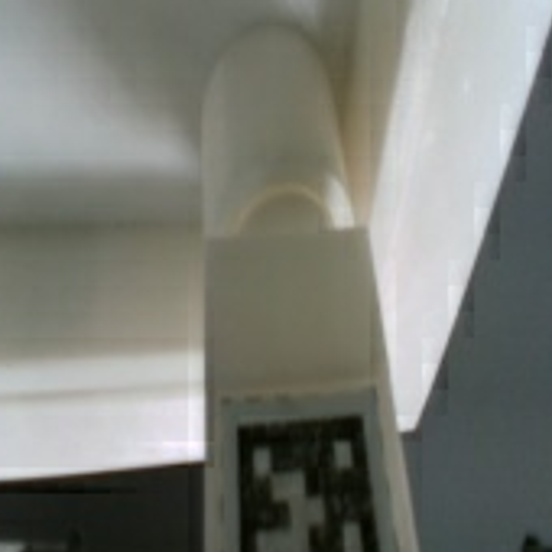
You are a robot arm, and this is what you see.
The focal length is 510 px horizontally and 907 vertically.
the point at (141, 323) observed depth:
12.7 cm.
the point at (183, 8) depth from viewpoint:
11.4 cm.
the point at (105, 498)–the point at (21, 202) distance:
9.8 cm.
the point at (550, 469) camera depth:
23.5 cm.
depth difference (the point at (105, 498) farther than the point at (254, 306)):
11.8 cm.
depth to the point at (407, 303):
12.3 cm.
